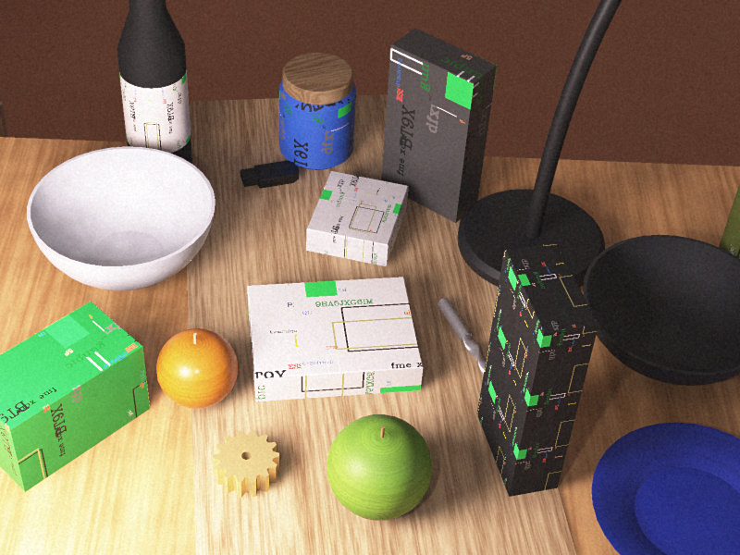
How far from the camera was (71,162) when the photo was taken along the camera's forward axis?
1.126 meters

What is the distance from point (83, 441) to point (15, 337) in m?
0.142

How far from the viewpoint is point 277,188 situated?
120.9 cm

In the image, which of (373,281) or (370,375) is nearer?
(370,375)

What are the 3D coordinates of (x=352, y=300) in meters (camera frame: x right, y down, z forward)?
(-0.014, 0.019, 1.065)

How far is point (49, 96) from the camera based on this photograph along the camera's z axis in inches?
102.74

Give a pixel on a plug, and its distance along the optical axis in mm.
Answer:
(270, 174), 1206 mm

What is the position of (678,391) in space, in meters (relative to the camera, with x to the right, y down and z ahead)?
(0.257, 0.095, 1.051)

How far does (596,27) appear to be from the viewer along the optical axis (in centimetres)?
100.6

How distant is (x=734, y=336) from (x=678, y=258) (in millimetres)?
86

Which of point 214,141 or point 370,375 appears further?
point 214,141

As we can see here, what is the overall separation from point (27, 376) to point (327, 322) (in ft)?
0.816

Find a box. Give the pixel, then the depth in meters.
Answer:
(535, 367), 0.863 meters

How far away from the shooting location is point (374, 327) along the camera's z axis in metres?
1.043

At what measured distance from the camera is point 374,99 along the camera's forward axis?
1.318 meters

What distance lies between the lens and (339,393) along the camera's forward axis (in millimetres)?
1025

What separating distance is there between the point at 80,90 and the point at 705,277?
71.06 inches

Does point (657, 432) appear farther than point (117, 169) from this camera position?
No

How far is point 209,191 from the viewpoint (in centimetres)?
110.6
